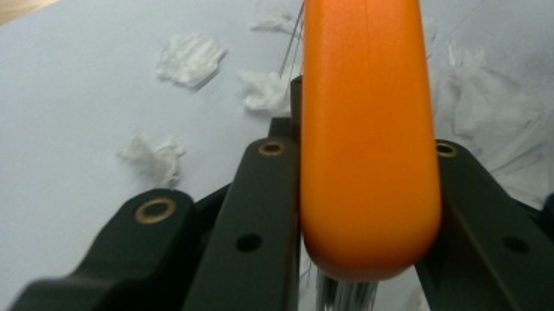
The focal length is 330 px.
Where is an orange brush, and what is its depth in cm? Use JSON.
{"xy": [367, 118], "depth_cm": 7.0}
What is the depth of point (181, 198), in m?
0.07
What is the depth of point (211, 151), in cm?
20.0
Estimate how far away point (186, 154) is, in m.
0.20
